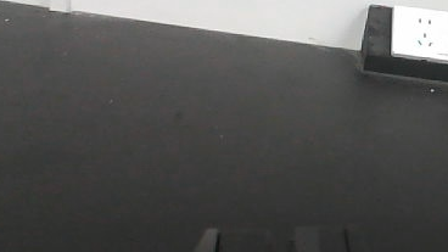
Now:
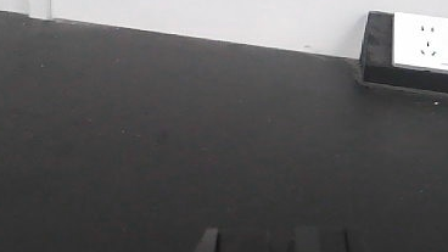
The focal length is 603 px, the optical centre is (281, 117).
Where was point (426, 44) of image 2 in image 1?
[423, 35]
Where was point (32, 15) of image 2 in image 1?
[52, 8]
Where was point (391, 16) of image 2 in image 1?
[390, 9]
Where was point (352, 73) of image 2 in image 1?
[353, 63]
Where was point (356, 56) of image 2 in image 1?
[357, 47]
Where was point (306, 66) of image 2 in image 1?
[310, 56]
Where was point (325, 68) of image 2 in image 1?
[328, 58]
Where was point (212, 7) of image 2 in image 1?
[221, 1]
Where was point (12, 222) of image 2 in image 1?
[45, 188]
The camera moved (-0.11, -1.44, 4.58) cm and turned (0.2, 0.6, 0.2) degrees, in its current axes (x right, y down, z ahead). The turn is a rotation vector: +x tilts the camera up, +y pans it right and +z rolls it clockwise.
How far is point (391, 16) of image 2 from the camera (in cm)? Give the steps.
In image 1: (390, 9)
Lens distortion: small
With the camera's turn undone = (390, 9) rotated by (-0.2, -0.6, -0.2) degrees = (383, 11)
Parallax in x = 383 - 391 = -8 px, too small to triangulate
Depth by eye ~ 76.6 cm
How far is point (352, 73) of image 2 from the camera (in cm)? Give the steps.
In image 1: (353, 63)
Lens distortion: small
With the camera's turn undone = (353, 63) rotated by (-0.2, -0.6, -0.2) degrees = (346, 65)
Parallax in y = 65 - 73 = -8 px, too small to triangulate
Depth by eye ~ 74.4 cm
